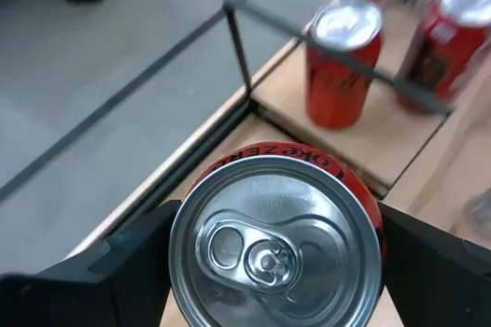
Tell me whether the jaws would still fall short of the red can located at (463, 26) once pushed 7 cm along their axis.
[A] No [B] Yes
B
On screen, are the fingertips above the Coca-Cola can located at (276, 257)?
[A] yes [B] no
A
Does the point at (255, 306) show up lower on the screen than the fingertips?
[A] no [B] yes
B
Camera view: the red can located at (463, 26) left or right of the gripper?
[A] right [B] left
A
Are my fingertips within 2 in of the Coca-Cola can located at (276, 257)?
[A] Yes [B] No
A
